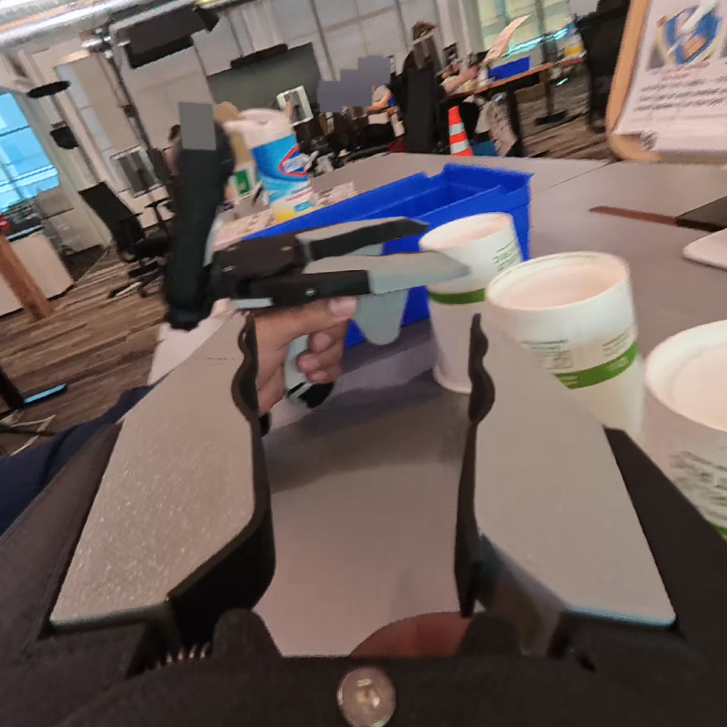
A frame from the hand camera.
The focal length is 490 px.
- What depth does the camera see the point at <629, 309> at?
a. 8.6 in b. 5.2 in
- a. 8.6 in
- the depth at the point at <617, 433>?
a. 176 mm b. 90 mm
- b. 90 mm
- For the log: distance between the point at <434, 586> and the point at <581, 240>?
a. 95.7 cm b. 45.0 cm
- b. 45.0 cm
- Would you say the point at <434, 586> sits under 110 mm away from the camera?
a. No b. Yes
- a. No
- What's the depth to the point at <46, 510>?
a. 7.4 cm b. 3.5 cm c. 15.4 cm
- a. 7.4 cm
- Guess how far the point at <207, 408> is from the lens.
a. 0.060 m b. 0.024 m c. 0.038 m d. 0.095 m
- d. 0.095 m
